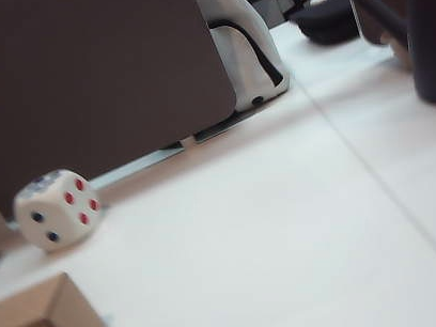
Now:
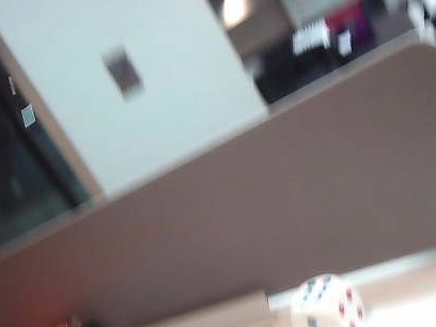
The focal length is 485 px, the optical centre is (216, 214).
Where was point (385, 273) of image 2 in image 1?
[129, 175]
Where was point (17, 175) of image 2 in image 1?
out of view
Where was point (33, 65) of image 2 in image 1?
out of view
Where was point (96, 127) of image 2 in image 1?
out of view
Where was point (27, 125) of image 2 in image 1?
out of view
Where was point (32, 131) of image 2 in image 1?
out of view
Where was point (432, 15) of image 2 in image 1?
out of view
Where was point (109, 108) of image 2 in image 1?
out of view
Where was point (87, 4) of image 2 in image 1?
out of view
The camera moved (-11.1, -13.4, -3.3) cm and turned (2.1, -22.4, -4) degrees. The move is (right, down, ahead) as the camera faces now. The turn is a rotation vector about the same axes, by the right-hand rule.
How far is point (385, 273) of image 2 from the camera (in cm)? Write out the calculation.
Match in image 1: (129, 175)
Lens distortion: small
With the camera's turn undone = (129, 175) rotated by (-2.1, 22.4, 4) degrees = (323, 194)
Disparity in y = 194 - 273 = -79 px
Pixels from centre = 194 - 214 = -20 px
Depth = (focal length * move down - pixels from centre * move ahead) / disparity = (485 * (-13.4) - (-20) * (-3.3)) / (-79) = (-6499 - 66) / (-79) = -6565 / (-79) = 83.1 cm
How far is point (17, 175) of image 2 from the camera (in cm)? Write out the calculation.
Match in image 1: out of view, so can't triangulate
Estimated depth: about 363.2 cm
